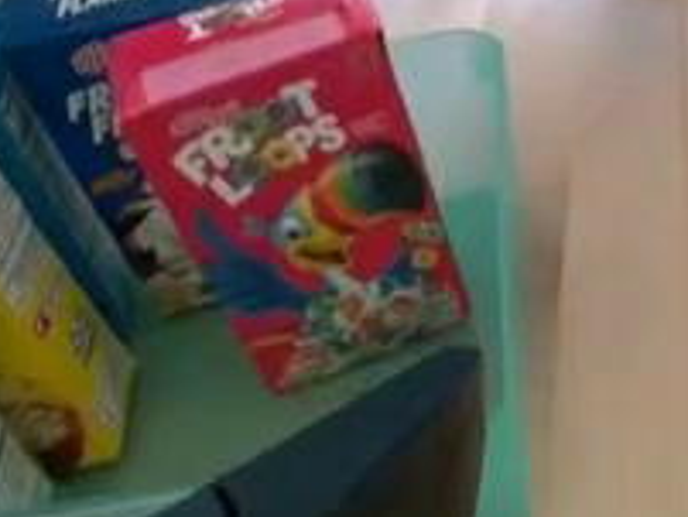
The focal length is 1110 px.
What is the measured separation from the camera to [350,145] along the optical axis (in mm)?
335

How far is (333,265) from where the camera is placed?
0.361m

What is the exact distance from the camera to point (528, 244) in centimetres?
41.4

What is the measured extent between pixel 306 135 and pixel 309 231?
0.112ft

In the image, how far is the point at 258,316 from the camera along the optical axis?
1.206ft

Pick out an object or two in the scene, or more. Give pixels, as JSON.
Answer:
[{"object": "green tray", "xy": [443, 142]}]

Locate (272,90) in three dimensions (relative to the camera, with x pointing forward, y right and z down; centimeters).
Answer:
(31.8, -1.8, -4.6)

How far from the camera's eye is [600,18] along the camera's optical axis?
0.506 meters

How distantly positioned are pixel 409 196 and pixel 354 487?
0.906 ft

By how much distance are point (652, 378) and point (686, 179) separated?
0.322 ft

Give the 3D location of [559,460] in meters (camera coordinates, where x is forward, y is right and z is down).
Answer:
(0.342, 0.066, 0.063)

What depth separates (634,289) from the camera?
38.2 centimetres

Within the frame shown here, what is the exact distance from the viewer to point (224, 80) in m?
0.314

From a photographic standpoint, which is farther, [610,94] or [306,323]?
[610,94]

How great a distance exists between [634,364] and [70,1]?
20.6 centimetres

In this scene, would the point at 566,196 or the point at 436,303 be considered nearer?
the point at 436,303

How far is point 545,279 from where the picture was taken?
398 mm
